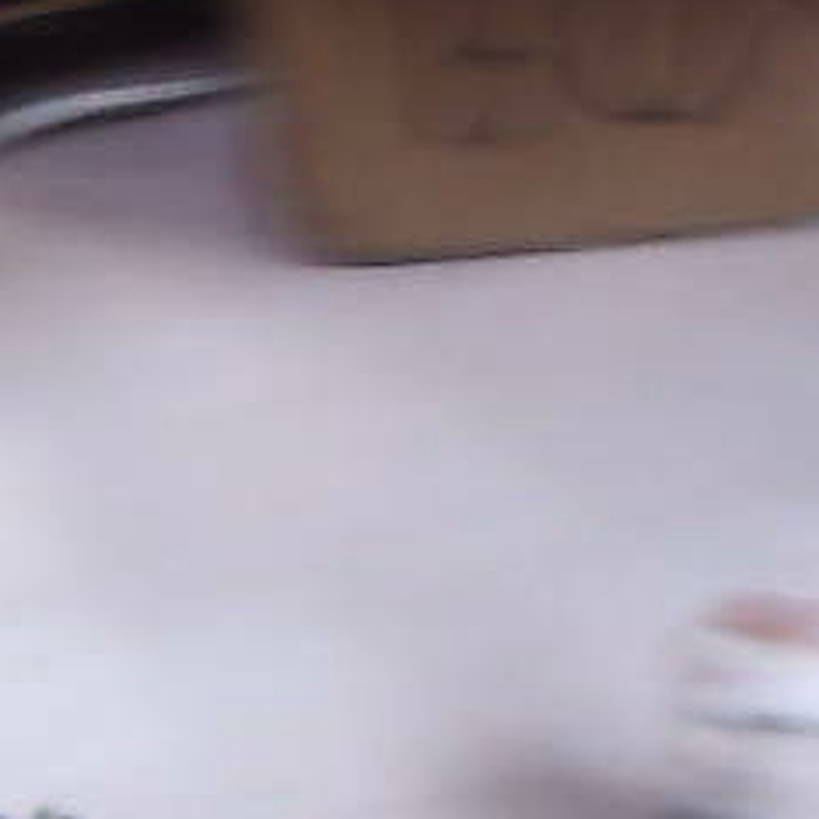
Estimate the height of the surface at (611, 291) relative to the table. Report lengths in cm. 0.0 centimetres
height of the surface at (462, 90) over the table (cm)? 4.8 centimetres
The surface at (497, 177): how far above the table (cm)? 2.4 centimetres
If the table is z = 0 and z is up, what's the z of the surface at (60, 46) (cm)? 1.9 centimetres
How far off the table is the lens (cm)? 22.5 centimetres
